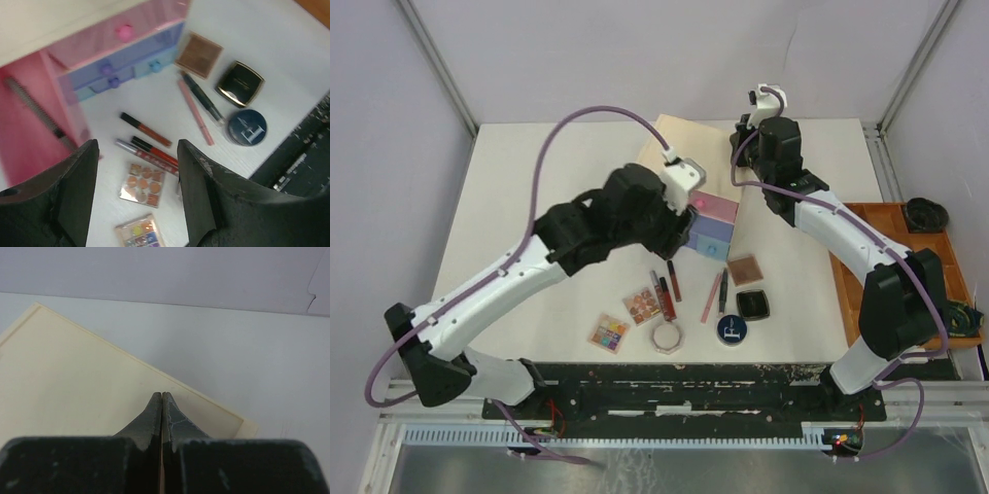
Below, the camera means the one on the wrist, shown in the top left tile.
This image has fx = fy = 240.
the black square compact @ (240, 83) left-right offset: 18 cm right.
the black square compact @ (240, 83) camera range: 42 cm.
